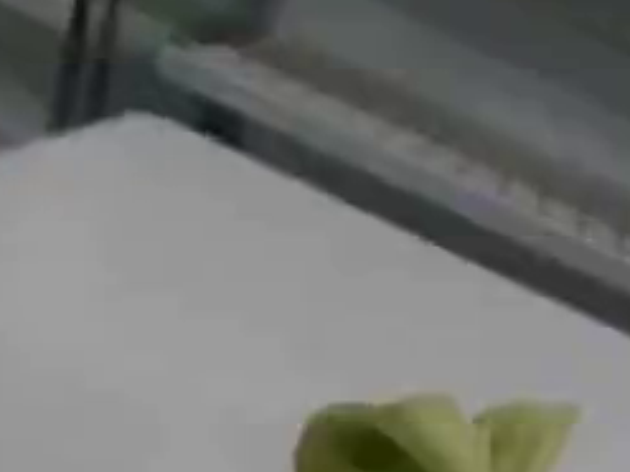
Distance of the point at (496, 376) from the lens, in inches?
19.5
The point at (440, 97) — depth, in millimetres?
1437
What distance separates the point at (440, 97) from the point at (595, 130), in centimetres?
26.5
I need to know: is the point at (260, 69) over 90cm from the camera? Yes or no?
Yes
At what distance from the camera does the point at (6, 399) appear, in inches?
13.2
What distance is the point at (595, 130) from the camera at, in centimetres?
137.7
